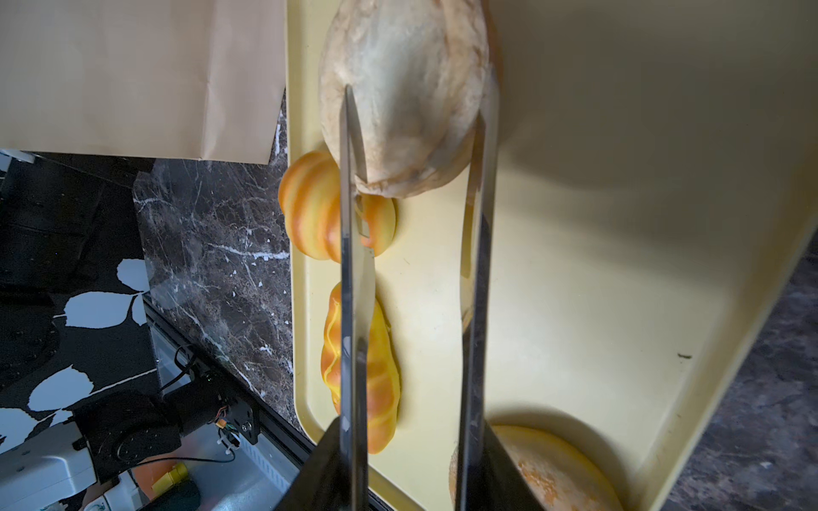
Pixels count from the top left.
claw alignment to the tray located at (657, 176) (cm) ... 10.6 to the right, then 6.4 up
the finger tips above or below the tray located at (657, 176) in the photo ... below
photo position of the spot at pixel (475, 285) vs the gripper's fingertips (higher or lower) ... higher
